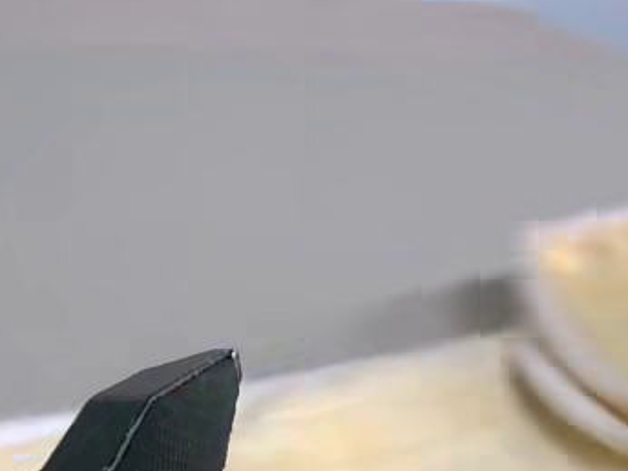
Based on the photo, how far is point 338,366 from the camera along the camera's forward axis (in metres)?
0.23

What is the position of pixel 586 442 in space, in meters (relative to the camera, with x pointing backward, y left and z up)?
(-0.203, -0.082, -0.062)

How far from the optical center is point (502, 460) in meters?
0.20

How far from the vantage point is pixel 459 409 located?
215mm

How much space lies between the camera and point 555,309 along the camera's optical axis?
0.23 m

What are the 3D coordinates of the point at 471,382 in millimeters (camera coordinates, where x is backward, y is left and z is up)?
(-228, -51, -48)

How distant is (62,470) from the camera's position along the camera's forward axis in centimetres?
6.9

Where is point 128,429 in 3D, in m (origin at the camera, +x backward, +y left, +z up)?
(-0.073, 0.018, -0.019)

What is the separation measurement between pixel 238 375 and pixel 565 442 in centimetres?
13.5

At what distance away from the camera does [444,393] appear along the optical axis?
22.2 centimetres

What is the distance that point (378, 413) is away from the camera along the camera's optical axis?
0.21 metres

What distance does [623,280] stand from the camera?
23.8 centimetres

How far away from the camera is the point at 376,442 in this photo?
19.8 centimetres

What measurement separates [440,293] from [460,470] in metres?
0.10
